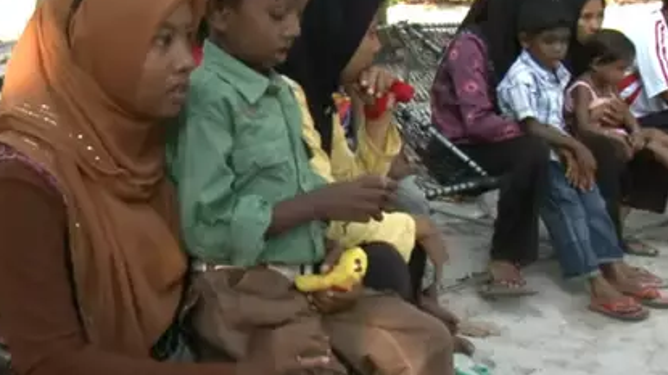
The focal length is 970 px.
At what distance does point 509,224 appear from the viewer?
13.3 ft

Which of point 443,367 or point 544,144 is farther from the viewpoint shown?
point 544,144

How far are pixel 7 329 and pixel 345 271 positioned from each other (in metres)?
0.71

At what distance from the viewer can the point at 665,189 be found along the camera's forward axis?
15.2ft

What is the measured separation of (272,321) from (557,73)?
2700 millimetres

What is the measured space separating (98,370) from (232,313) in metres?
0.30

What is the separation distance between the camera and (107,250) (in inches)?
64.4

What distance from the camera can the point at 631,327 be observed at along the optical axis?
383 centimetres

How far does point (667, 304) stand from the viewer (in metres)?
3.97

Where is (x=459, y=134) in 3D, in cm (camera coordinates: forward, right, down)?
(430, 55, -23)

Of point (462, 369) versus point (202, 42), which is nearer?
point (202, 42)

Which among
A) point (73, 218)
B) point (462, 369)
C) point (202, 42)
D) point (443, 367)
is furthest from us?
point (462, 369)

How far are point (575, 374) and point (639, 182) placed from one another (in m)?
1.53

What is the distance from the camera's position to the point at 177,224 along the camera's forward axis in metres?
1.90

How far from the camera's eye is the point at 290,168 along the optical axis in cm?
210

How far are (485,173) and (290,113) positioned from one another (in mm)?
2157

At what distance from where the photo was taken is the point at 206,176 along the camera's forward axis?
6.21 ft

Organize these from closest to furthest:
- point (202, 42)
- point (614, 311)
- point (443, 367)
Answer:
point (443, 367)
point (202, 42)
point (614, 311)

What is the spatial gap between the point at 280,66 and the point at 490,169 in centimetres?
167

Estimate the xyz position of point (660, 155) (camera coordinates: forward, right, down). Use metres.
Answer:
(4.45, 1.48, -0.15)

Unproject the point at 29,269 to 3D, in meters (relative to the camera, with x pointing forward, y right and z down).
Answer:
(1.55, -0.49, 0.13)

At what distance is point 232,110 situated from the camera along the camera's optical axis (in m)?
2.05
